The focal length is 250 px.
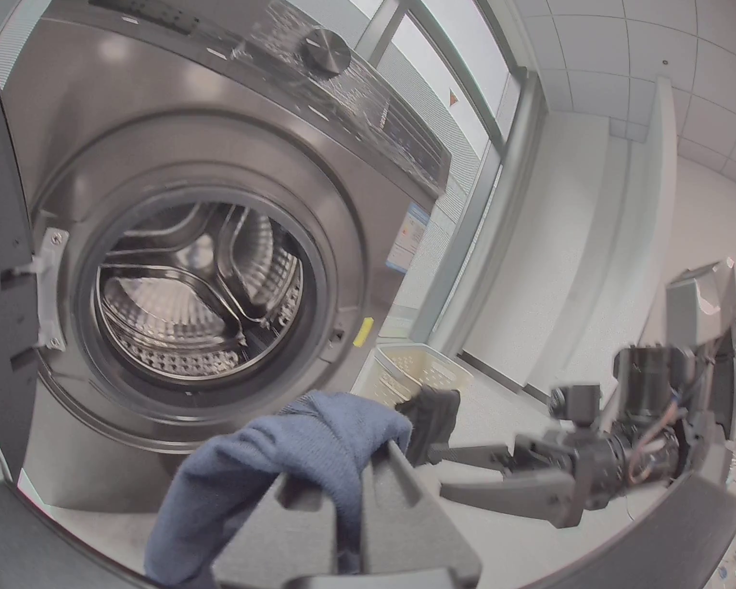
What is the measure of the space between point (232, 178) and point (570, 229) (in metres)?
2.695

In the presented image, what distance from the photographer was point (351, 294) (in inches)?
15.49

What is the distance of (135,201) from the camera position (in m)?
0.162

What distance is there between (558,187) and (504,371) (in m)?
1.841

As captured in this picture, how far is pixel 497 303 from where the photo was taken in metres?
2.294

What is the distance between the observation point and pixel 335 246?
338mm

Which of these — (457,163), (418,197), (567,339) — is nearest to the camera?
(418,197)

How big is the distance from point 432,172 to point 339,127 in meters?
0.186

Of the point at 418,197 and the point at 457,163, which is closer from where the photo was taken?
the point at 418,197

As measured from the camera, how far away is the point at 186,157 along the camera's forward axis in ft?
0.592

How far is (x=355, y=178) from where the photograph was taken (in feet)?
0.992

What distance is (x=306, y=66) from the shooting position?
0.196m

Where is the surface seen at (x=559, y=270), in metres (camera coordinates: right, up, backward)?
(1.759, 0.198, -1.981)

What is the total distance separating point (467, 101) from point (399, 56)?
802 millimetres

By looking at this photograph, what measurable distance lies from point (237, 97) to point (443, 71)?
1.770 metres

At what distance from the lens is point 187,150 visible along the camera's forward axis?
0.178 meters

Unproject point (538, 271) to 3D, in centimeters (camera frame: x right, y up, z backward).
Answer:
(159.6, 19.7, -209.4)

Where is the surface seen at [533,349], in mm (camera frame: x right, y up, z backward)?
(1517, -506, -2058)

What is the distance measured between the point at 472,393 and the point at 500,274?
121.1 cm

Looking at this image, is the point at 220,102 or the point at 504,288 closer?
the point at 220,102

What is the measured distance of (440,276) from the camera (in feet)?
6.975

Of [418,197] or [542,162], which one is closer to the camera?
[418,197]

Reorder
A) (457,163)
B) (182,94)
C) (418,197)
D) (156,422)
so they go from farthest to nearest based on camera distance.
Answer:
(457,163)
(418,197)
(156,422)
(182,94)
